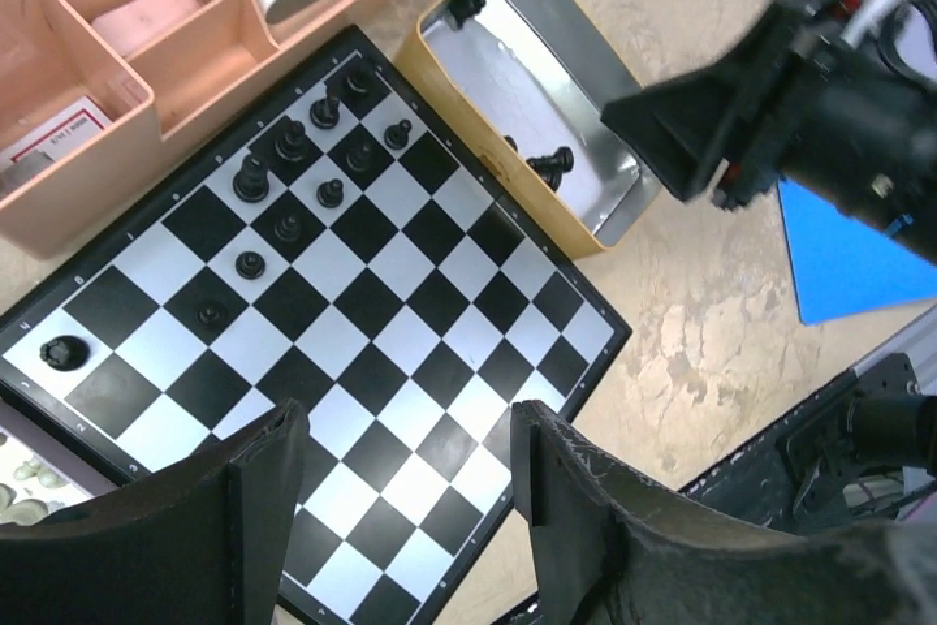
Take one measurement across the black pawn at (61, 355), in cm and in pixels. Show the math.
Actual size ≈ 2.0 cm
Endpoints: (47, 364), (84, 342)
Apparent size = √((84 − 47)² + (364 − 342)²) = 43 px
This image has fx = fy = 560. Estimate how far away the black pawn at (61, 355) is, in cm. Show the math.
Depth = focal length × actual size / apparent size = 560 × 2.0 / 43 = 26.0 cm
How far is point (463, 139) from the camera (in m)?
0.365
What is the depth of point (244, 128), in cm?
31.4
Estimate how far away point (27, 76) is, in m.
0.259
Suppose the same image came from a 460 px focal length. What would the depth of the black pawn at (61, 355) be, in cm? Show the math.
Depth = focal length × actual size / apparent size = 460 × 2.0 / 43 = 21.4 cm
